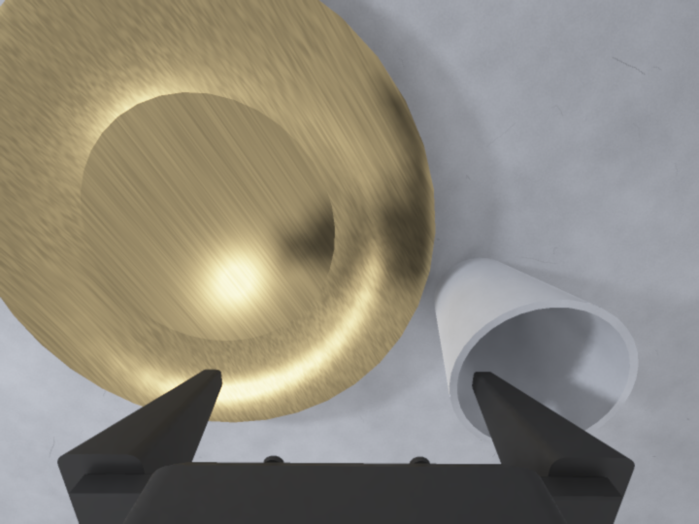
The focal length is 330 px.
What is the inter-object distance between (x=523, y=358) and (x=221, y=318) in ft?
0.563

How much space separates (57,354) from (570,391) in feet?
0.901

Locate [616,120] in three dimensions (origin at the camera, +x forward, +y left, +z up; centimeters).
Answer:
(16.6, -13.2, 7.0)

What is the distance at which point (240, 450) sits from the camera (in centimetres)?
24.4

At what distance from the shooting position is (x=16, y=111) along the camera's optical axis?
0.515ft

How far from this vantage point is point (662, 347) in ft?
0.685

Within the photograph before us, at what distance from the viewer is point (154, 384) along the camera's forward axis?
20.8 cm

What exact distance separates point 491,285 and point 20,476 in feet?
1.209

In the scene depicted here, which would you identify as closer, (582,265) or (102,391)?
(582,265)

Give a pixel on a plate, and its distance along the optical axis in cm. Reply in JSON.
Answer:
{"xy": [208, 197], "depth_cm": 17.8}

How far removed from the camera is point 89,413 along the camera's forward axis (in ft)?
0.772

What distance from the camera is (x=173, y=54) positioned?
5.97 inches

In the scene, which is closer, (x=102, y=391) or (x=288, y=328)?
(x=288, y=328)

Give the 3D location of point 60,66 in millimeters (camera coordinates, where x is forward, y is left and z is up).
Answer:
(151, 131, 88)

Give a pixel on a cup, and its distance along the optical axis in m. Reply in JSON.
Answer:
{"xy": [531, 344], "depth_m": 0.176}

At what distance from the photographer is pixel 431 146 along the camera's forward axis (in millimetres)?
171

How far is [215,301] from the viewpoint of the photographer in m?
0.199

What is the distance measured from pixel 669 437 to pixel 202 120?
1.175 ft
